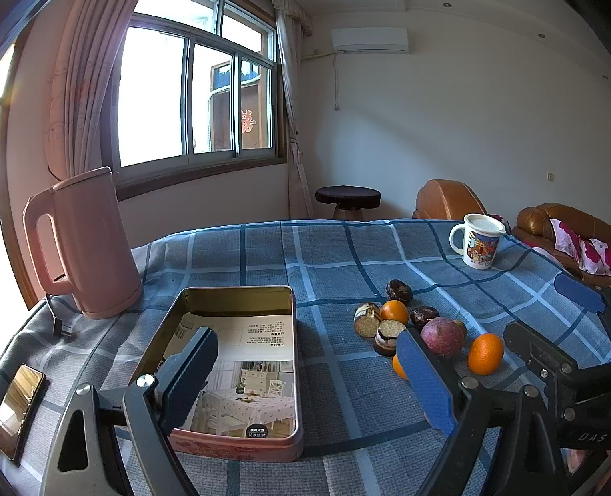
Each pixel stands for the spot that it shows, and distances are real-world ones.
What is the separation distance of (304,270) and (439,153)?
2411mm

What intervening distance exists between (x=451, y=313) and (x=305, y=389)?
23.5 cm

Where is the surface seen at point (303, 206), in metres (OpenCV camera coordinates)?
(-0.017, -0.441, 2.614)

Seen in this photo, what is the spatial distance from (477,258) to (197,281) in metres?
0.549

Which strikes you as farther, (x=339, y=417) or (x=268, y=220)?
(x=268, y=220)

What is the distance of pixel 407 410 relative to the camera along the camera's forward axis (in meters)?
0.175

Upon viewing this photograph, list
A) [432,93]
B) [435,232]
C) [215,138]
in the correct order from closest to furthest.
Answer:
[435,232] < [215,138] < [432,93]

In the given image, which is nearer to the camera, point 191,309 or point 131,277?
point 191,309

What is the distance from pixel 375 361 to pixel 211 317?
21.8 centimetres

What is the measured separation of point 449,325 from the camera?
21.7 centimetres

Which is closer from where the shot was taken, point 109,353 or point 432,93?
point 109,353

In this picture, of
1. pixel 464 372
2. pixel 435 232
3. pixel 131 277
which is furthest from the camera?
pixel 435 232

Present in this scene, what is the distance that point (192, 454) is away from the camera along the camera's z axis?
0.437 feet

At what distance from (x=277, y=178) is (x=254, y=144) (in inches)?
16.66

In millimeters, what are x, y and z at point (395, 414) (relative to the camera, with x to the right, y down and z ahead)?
(81, 148, 173)

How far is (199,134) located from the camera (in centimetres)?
144.6

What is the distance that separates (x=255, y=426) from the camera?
0.168 metres

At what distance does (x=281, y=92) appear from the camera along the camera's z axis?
6.959 feet

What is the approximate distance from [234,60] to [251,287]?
203.0 cm

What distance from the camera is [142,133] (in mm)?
1018

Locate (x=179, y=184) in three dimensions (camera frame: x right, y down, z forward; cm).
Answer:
(-72.0, -37.0, 124.3)

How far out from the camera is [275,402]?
193 millimetres

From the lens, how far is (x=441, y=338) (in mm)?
212
